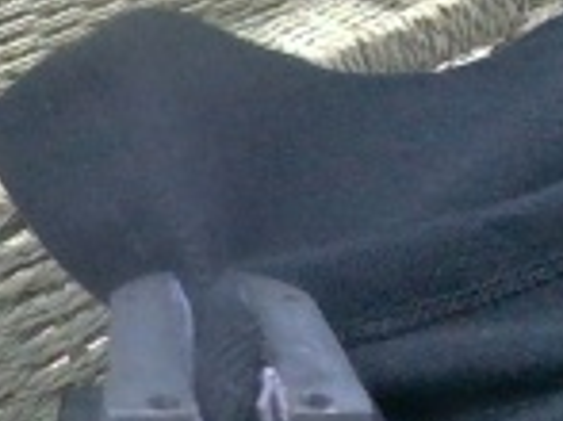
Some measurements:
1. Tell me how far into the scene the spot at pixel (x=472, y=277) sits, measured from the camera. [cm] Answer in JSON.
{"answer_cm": 16.7}
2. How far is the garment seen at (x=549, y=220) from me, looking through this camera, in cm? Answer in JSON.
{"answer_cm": 17.5}
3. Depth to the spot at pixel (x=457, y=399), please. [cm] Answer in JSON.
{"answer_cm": 15.5}
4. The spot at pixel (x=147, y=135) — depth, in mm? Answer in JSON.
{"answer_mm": 153}
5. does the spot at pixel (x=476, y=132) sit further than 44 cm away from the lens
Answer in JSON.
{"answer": false}
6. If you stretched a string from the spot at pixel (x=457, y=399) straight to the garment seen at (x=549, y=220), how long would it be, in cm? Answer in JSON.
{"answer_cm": 4.3}
